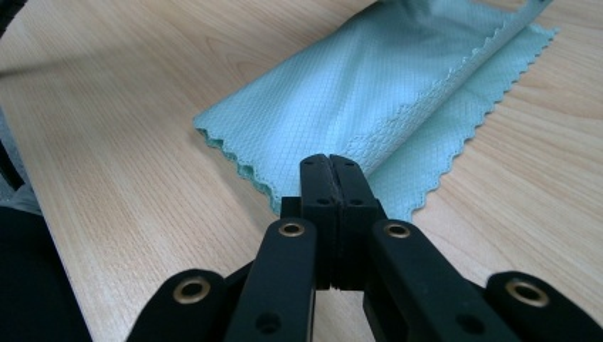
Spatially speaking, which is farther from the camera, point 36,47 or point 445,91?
point 36,47

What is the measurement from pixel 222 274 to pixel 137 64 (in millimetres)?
175

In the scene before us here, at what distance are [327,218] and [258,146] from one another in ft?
0.301

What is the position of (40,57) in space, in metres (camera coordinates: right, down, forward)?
(-0.197, -0.085, 0.232)

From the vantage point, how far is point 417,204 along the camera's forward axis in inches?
5.31

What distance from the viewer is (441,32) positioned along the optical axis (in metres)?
0.231

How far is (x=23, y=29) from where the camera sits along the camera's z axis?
0.260 metres

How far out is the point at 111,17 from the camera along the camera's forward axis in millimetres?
267

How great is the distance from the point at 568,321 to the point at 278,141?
5.21 inches

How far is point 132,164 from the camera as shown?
16.3 centimetres

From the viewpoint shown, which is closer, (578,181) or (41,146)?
(578,181)

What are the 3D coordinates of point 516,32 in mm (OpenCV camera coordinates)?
(152, -98, 216)

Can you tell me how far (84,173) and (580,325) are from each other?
0.195m

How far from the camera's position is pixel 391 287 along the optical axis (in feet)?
0.199

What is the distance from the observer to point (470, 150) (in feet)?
0.528

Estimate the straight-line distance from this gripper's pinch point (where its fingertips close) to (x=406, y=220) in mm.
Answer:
43

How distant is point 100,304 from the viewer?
0.120 meters

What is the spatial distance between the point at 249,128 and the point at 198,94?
5.4 centimetres

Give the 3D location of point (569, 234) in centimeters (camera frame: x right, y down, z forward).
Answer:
(11.4, 2.7, 13.1)

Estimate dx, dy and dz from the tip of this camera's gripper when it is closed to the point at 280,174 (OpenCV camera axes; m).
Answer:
(-0.018, -0.005, 0.033)

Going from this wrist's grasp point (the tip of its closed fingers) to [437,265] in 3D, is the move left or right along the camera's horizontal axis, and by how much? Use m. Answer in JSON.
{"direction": "right", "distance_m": 0.018}

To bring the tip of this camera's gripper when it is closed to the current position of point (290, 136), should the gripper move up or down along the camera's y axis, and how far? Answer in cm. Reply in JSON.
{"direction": "up", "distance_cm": 2.5}

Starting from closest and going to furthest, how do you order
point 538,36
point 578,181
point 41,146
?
point 578,181
point 41,146
point 538,36

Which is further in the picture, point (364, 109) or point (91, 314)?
point (364, 109)

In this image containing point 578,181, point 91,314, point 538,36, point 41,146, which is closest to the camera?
point 91,314

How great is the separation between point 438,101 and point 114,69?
21.8 centimetres

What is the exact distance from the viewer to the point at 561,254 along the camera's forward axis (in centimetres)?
12.6
